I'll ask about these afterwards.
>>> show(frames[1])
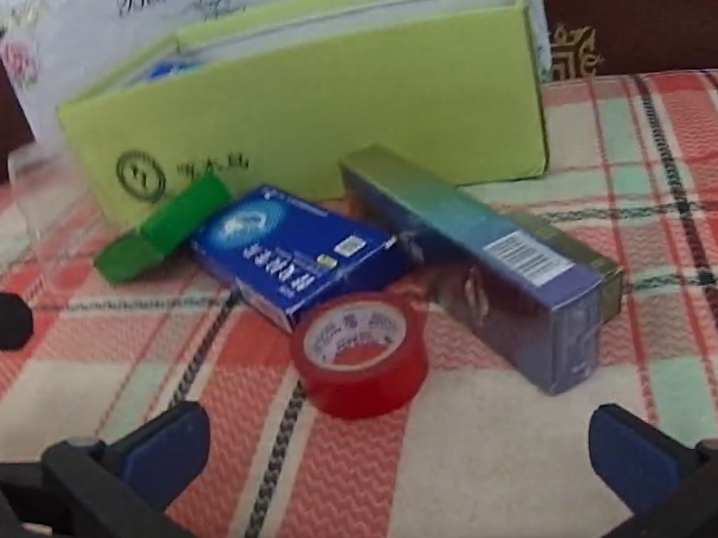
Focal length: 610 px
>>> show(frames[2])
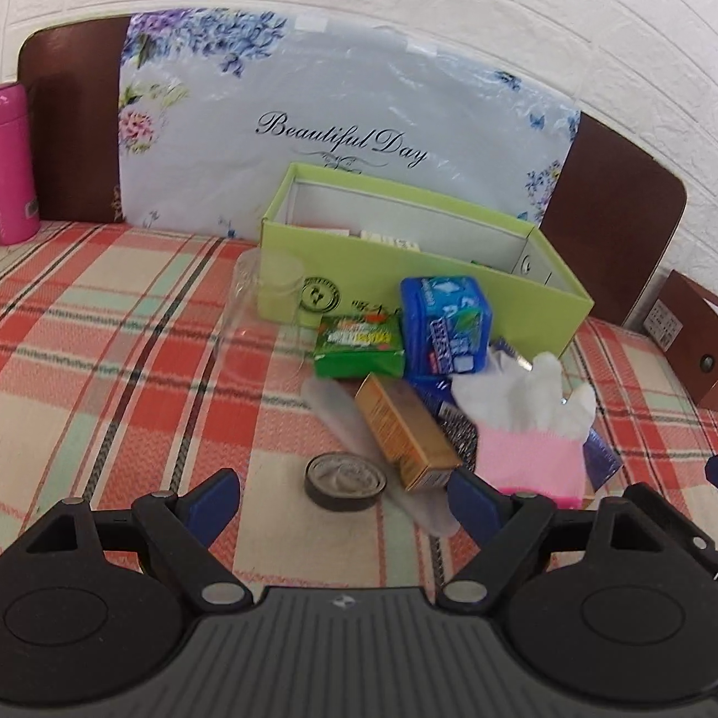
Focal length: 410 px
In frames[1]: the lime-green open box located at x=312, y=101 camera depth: 29 centimetres
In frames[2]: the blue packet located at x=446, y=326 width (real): 6 centimetres
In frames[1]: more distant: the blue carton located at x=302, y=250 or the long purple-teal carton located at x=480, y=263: the blue carton
